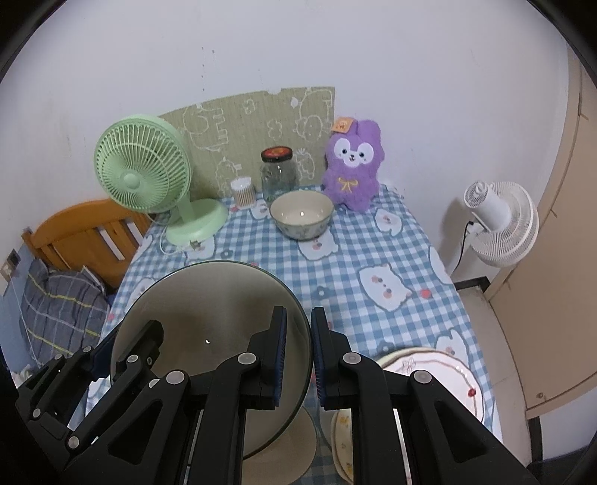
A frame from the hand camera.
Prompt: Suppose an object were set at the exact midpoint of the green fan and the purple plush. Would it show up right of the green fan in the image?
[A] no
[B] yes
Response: B

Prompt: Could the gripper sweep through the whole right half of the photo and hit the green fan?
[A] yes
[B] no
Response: B

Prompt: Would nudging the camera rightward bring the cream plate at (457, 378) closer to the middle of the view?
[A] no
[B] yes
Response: B

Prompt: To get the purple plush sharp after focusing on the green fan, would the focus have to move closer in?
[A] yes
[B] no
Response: B

